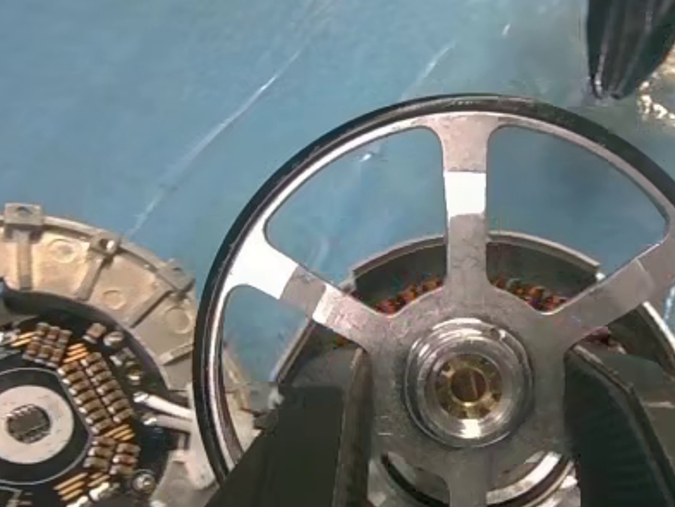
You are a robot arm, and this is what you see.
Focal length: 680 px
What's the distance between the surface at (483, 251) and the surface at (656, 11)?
Estimated: 0.114m.
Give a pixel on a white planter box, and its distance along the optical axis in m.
I can't find the white planter box in this picture.
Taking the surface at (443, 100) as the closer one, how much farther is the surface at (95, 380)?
0.045m behind.
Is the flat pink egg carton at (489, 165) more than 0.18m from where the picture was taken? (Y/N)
I don't see any flat pink egg carton in this image.
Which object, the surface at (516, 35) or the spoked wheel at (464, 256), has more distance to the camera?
The surface at (516, 35), by depth.
